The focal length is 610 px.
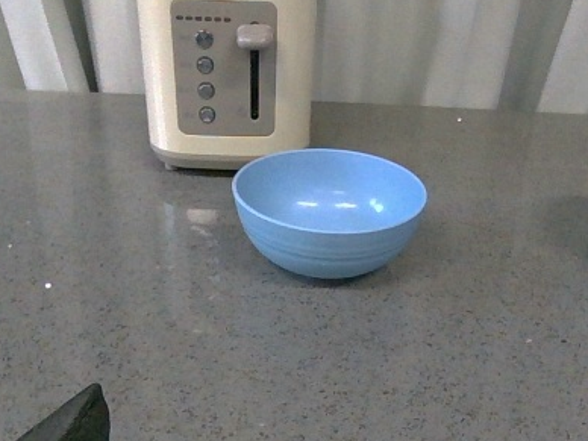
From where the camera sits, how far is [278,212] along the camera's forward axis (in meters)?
0.47

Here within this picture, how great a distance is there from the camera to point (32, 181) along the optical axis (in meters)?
0.56

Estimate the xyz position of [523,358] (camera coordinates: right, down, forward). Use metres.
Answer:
(0.136, 0.082, 0.351)

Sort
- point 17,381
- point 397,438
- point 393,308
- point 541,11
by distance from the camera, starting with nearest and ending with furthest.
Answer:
point 397,438 < point 17,381 < point 393,308 < point 541,11

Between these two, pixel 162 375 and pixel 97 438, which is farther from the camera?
pixel 162 375

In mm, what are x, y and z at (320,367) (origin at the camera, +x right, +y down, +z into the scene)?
(15, 84, 338)

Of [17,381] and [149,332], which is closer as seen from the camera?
[17,381]

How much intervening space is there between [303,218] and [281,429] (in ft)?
0.70

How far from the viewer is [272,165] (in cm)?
47.2

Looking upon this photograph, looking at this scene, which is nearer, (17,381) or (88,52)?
(17,381)

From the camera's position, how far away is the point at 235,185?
0.42 metres

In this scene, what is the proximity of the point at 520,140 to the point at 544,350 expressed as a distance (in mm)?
405

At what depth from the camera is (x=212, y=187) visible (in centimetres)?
56.2

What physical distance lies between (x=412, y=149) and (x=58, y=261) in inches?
15.54

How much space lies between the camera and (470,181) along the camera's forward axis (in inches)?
23.25

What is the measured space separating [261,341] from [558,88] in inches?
24.15

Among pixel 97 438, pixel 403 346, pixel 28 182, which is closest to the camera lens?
pixel 97 438

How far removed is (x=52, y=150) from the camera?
0.64 metres

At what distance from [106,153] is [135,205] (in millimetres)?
134

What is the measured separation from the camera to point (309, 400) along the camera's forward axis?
314 mm

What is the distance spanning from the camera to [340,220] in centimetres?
48.2

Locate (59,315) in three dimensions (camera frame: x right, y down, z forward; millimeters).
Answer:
(-147, 60, 376)

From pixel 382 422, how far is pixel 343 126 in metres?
0.48
